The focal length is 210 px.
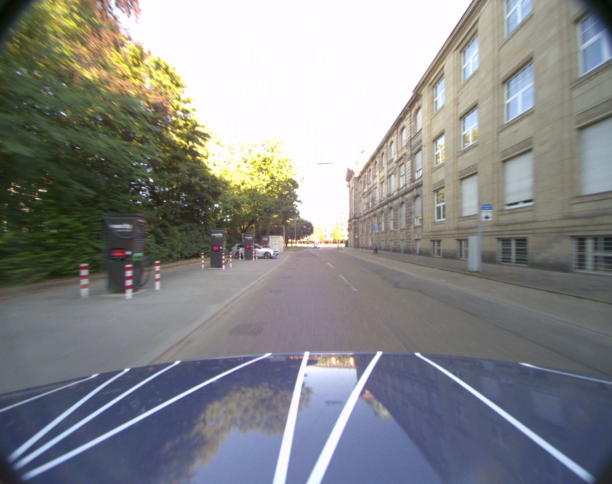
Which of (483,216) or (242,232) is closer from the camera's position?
(483,216)

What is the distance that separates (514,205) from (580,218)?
10.1 feet

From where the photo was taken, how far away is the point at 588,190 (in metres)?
8.11

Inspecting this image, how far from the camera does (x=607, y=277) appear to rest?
742cm

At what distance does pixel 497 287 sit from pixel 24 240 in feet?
51.9

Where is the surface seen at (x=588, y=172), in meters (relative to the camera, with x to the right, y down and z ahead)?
(10.62, -2.71, 8.12)

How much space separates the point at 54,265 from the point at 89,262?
1.28m

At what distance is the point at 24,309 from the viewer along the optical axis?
5248 mm

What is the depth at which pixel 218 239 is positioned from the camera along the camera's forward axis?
1257 centimetres

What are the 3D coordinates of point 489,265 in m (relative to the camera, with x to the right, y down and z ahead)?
(10.31, 1.16, 12.13)

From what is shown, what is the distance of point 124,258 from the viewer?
6.14 metres

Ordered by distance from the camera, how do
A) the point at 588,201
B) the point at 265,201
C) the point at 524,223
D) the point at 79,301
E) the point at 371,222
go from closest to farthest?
the point at 79,301
the point at 588,201
the point at 524,223
the point at 265,201
the point at 371,222

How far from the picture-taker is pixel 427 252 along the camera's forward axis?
18743 mm

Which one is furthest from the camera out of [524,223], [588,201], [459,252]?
[459,252]

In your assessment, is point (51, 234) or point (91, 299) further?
point (51, 234)

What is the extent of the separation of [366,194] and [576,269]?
3409cm

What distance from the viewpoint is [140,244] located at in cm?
645

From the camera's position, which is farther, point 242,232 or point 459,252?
point 242,232

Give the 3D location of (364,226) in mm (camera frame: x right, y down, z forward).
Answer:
(11396, -3459, 43027)

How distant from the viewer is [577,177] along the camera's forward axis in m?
8.35

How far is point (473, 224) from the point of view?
44.7 ft

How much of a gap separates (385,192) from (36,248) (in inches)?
1232

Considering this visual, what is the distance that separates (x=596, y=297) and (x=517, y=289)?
1582 mm
